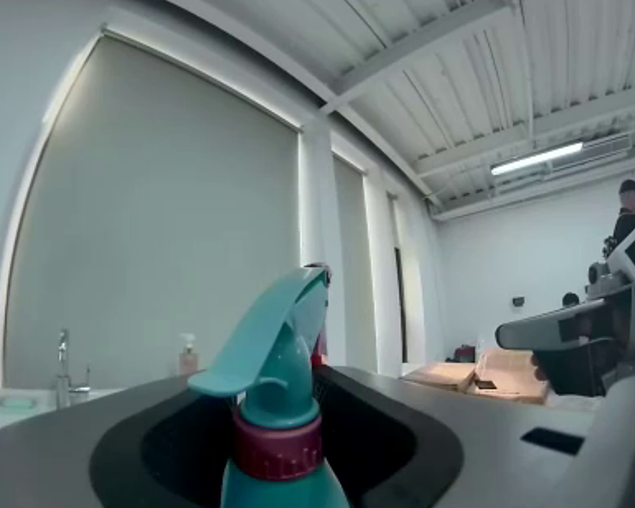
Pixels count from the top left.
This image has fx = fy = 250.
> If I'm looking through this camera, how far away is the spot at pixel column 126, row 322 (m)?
Looks like 0.804 meters.
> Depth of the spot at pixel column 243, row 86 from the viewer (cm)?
That's 143.6 centimeters.
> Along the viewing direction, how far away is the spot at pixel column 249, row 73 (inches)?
53.2 inches.
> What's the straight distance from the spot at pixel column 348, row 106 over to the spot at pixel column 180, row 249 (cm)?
The distance is about 173.2 centimeters.
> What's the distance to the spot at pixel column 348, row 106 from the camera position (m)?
Estimated at 1.885 meters.
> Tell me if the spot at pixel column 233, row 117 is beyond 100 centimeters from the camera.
yes
